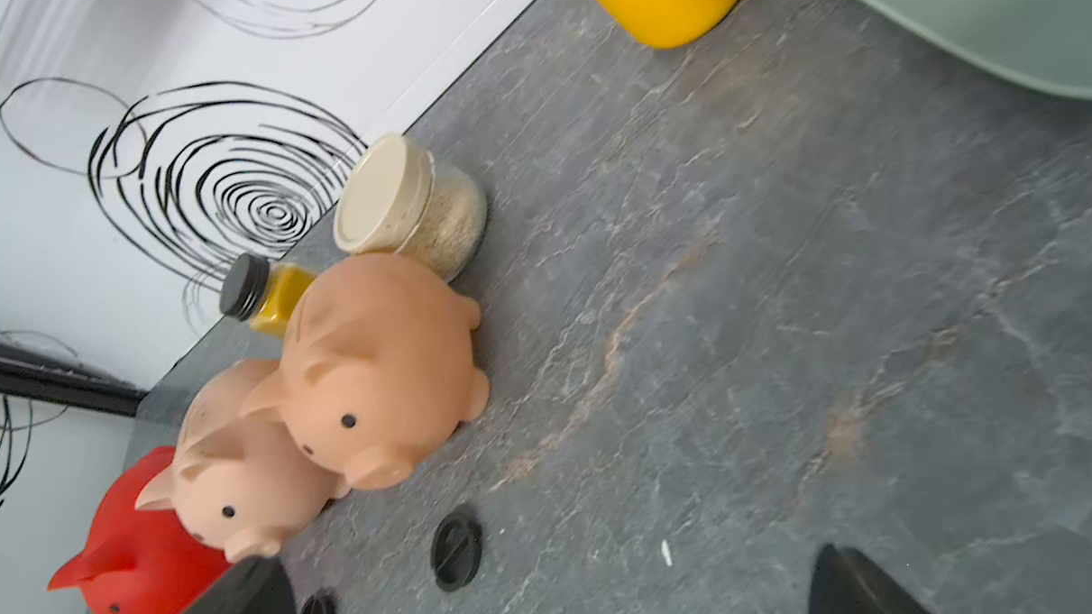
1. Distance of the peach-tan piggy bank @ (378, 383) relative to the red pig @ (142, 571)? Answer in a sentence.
The distance from the red pig @ (142, 571) to the peach-tan piggy bank @ (378, 383) is 27.7 centimeters.
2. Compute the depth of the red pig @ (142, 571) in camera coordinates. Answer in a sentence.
From the viewpoint of this photo, the red pig @ (142, 571) is 42.0 centimeters away.
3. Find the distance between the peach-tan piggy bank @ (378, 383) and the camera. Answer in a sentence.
From the look of it, the peach-tan piggy bank @ (378, 383) is 29.7 centimeters from the camera.
